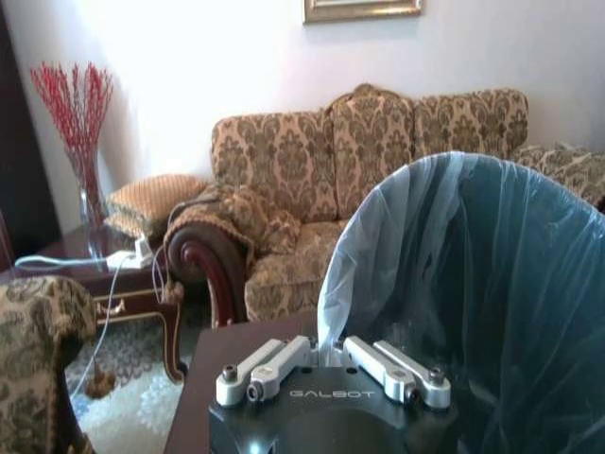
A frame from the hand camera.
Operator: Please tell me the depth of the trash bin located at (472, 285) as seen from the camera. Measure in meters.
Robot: 0.256 meters
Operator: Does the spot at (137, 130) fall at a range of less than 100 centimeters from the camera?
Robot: no
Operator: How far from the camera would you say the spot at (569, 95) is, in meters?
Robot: 2.424 meters
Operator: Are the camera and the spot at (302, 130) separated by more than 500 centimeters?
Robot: no
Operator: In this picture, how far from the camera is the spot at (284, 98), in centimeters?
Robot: 221.4 centimeters
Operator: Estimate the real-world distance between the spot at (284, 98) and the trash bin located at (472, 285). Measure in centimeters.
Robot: 211.5 centimeters
